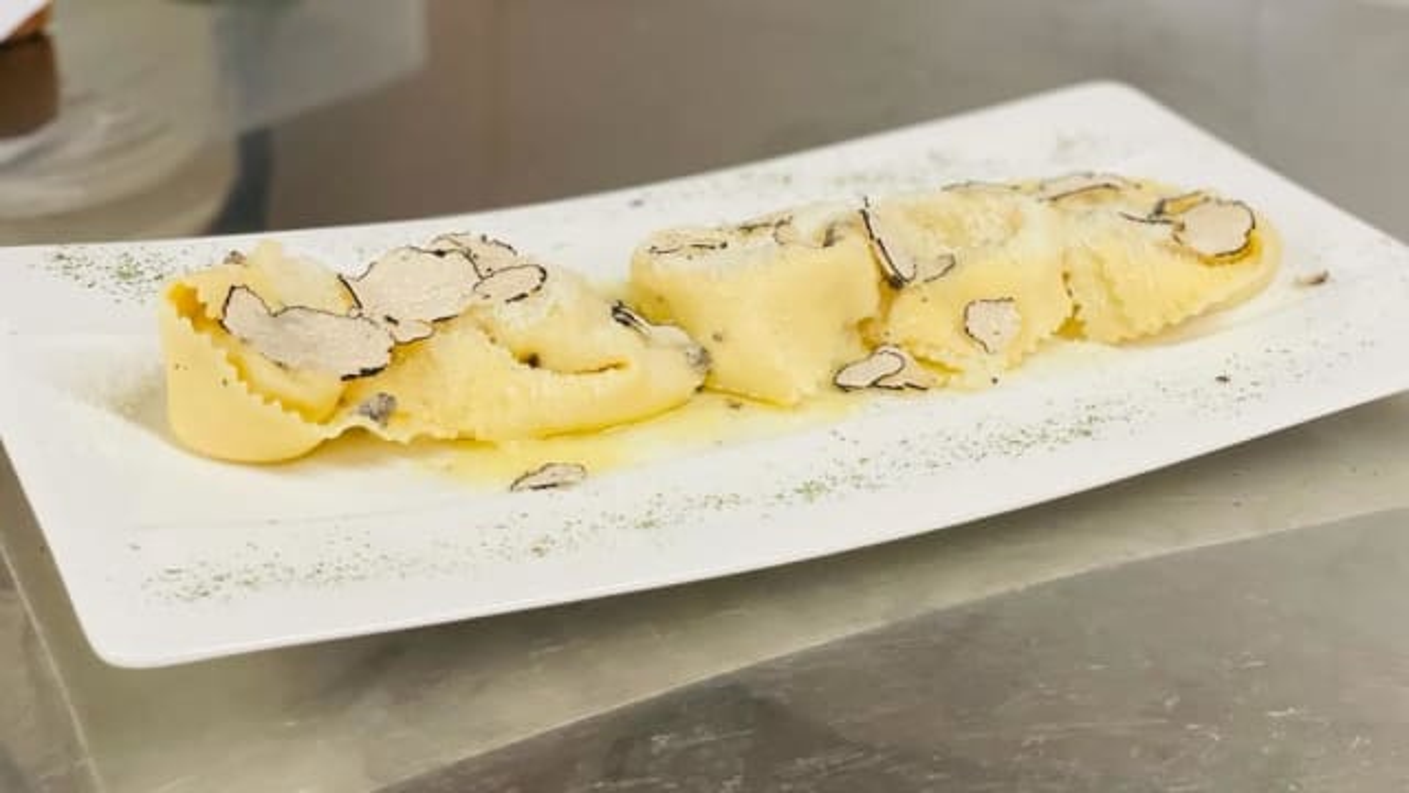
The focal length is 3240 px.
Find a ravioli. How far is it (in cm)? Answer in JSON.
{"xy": [419, 377], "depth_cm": 59.1}
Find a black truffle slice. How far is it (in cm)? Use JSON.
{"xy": [307, 335], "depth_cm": 58.7}
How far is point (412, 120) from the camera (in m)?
0.781
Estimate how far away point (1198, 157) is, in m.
0.716
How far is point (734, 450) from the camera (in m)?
0.590
